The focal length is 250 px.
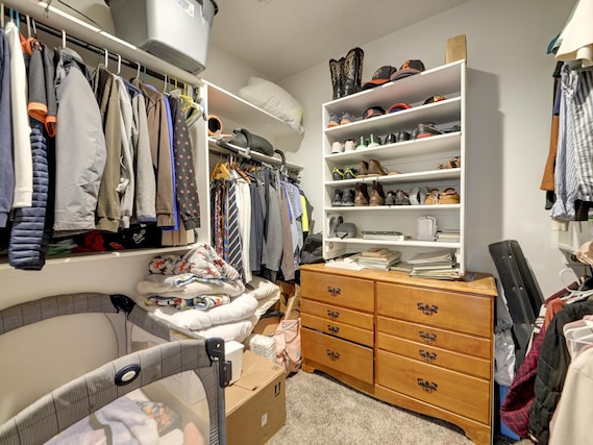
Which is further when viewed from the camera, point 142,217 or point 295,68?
point 295,68

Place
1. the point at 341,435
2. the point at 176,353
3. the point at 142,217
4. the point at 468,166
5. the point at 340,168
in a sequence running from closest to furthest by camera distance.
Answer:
1. the point at 176,353
2. the point at 142,217
3. the point at 341,435
4. the point at 468,166
5. the point at 340,168

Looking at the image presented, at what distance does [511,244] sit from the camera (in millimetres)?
1433

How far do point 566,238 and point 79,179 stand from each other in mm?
2252

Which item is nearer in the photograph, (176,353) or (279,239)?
(176,353)

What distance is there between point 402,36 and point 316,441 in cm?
278

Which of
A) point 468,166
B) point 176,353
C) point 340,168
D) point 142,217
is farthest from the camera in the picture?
point 340,168

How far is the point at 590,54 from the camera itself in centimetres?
60

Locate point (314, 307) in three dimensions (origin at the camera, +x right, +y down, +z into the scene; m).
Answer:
(0.13, 0.61, 1.78)

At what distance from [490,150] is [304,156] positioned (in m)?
1.50

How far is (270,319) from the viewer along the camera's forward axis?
1987 mm

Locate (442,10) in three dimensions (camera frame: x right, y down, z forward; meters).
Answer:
(1.05, -1.52, 1.76)

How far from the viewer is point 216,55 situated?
2.13 meters

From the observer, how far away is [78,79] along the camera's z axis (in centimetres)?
95

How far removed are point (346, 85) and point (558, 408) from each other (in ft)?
6.45

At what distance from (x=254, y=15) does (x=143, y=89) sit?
111 centimetres

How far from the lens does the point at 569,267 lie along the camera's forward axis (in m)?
1.41

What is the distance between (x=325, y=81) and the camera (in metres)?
2.34

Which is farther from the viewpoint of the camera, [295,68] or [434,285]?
[295,68]

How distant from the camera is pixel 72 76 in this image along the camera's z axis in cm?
94

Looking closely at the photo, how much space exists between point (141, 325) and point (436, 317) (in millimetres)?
1537

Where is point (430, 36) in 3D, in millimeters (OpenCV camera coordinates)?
(1006, -1377, 1821)

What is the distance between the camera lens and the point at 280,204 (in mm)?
1926
